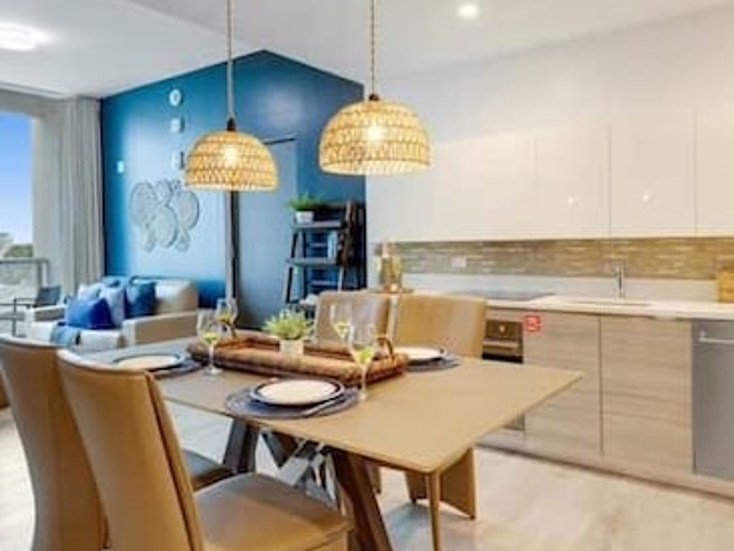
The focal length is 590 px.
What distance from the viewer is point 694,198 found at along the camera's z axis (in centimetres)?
317

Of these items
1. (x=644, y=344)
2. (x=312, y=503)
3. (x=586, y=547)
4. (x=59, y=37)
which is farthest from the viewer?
(x=59, y=37)

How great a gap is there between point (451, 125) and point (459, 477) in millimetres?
2507

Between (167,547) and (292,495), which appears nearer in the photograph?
(167,547)

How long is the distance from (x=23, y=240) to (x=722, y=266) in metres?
6.52

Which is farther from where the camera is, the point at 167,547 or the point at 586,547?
the point at 586,547

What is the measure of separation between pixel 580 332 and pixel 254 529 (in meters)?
2.21

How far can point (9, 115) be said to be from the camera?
20.4 feet

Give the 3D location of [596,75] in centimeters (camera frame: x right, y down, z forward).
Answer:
(142, -125, 364)

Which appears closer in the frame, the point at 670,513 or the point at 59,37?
the point at 670,513

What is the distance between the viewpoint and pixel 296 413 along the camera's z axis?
1.57 metres

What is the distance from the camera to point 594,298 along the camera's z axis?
12.2 feet

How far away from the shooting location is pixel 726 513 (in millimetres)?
2772

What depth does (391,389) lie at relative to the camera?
183 centimetres

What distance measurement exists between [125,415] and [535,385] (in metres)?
1.17

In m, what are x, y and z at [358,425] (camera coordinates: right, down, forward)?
(-0.02, 0.37, 1.48)

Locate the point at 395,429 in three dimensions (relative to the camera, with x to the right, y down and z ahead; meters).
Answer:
(0.07, 0.37, 1.44)

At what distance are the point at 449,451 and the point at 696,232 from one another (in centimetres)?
253

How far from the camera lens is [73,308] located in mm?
5591

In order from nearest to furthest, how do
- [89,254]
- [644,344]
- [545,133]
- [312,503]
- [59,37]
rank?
[312,503] → [644,344] → [545,133] → [59,37] → [89,254]

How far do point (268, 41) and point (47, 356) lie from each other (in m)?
2.75

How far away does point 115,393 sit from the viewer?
4.12ft

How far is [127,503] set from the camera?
139 cm
